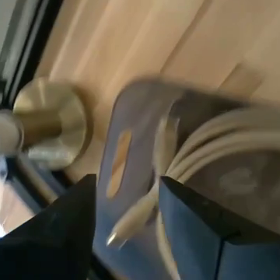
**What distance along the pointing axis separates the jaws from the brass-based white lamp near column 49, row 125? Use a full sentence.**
The axial distance from the jaws to the brass-based white lamp near column 49, row 125 is 16.1 centimetres.

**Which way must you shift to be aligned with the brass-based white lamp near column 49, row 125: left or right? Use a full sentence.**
In this image, the brass-based white lamp near column 49, row 125 sits on the gripper's left.

